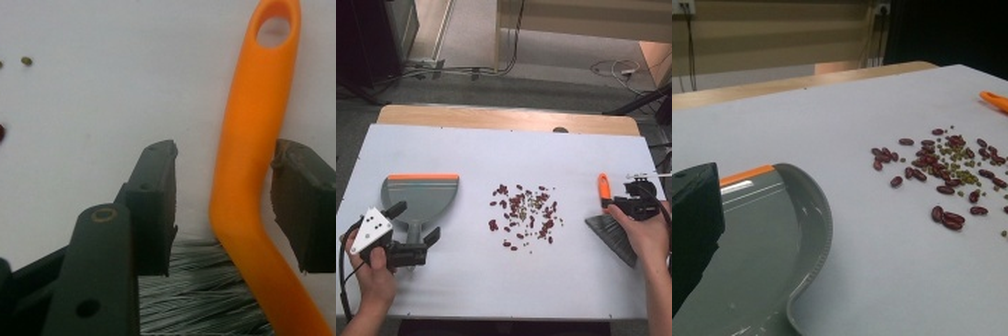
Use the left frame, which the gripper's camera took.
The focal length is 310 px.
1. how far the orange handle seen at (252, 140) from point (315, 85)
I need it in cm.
4.5 cm
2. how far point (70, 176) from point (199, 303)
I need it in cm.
8.3 cm
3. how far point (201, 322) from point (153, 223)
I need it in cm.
6.3 cm
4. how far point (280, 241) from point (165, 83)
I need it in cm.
9.1 cm
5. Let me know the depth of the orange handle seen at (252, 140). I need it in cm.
11.6 cm
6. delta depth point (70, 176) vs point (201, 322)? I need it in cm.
3.3 cm
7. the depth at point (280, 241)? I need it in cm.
11.6 cm
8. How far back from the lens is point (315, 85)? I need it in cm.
13.1 cm
